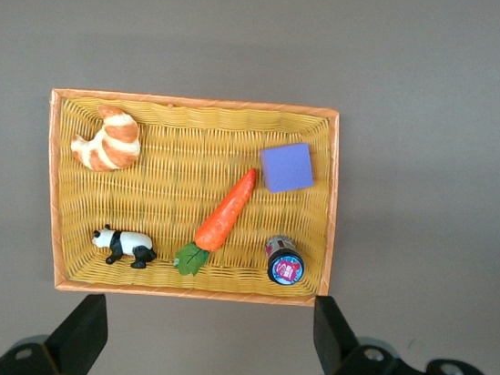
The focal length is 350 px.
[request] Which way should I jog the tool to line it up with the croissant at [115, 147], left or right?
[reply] left
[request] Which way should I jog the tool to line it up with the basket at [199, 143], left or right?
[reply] left
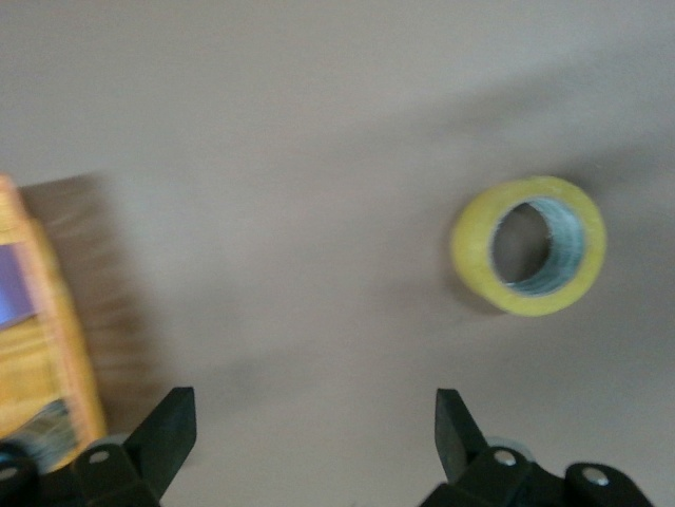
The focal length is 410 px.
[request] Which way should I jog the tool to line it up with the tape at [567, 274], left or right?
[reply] right
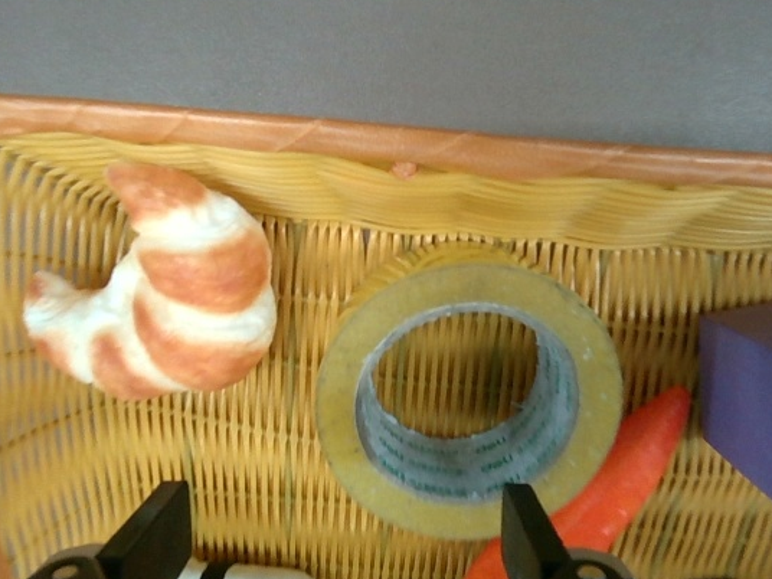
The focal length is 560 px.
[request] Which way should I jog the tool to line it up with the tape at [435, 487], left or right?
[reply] right
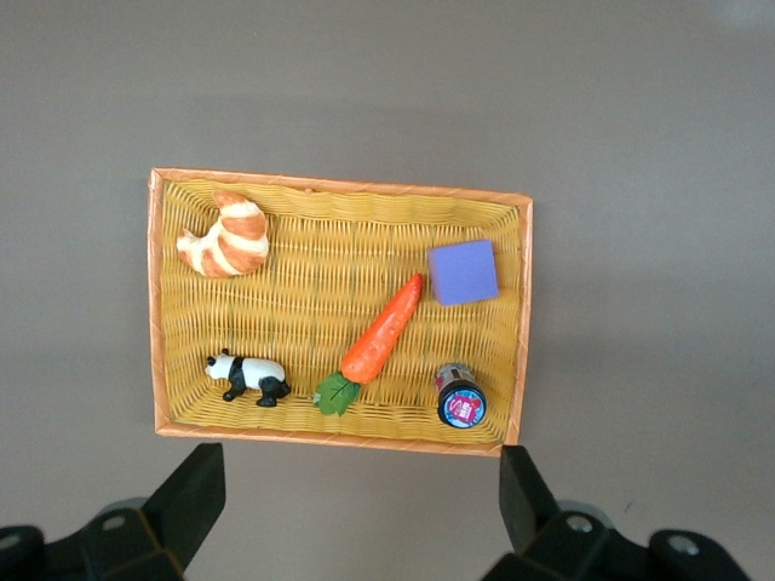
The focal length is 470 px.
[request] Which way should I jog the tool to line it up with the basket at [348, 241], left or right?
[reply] left
